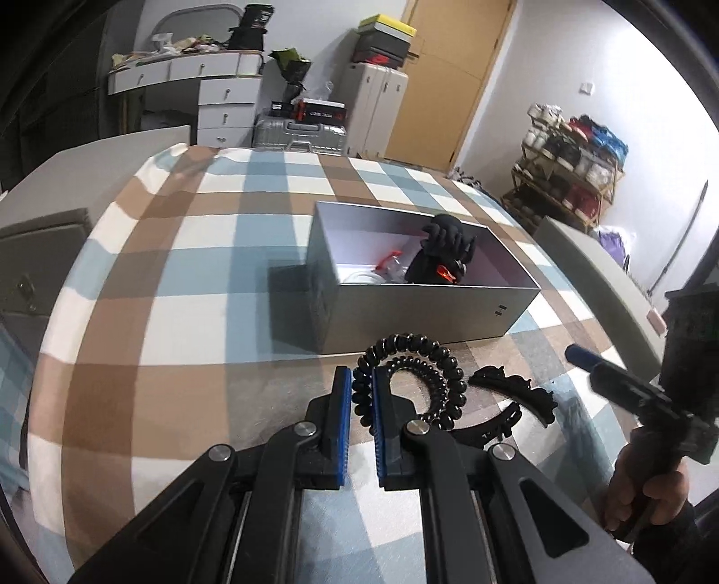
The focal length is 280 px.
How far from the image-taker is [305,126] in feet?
3.739

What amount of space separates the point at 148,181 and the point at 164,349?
274mm

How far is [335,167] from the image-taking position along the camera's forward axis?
45.0cm

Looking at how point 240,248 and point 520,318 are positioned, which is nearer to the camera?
point 240,248

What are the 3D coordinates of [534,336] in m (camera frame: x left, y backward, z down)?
(-0.194, -0.263, 0.033)

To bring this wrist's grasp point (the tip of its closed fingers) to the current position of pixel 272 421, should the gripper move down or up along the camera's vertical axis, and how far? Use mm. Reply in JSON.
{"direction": "down", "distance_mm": 32}

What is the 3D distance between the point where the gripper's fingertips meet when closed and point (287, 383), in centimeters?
5.8

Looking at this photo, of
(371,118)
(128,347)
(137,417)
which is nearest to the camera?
(137,417)

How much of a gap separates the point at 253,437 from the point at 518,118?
2.468 meters

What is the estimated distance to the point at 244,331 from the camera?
0.597ft

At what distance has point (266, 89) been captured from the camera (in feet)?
4.416

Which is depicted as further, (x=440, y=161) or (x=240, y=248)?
(x=440, y=161)

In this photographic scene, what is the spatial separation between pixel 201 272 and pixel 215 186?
18.2 cm

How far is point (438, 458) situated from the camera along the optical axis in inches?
2.52

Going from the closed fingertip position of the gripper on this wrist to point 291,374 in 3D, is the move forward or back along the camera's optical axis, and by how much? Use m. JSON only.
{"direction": "forward", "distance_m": 0.040}

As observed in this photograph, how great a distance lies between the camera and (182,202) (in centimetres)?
27.3

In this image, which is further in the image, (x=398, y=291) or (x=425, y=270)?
(x=425, y=270)

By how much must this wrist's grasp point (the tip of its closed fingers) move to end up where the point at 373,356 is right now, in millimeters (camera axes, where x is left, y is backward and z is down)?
(-6, 4, -12)

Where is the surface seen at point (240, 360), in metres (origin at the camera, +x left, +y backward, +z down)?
(0.078, -0.166, 0.035)

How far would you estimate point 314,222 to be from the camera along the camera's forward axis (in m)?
0.199

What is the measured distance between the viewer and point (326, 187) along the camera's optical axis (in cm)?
37.7

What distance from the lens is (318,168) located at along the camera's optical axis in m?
0.429

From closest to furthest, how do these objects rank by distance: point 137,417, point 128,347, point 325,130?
point 137,417
point 128,347
point 325,130

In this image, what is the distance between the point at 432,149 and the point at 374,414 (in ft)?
8.383

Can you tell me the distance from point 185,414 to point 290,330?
0.094 m

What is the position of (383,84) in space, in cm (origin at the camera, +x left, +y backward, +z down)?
(-13.1, -119.5, -127.0)

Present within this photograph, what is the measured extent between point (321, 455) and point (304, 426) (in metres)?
0.011
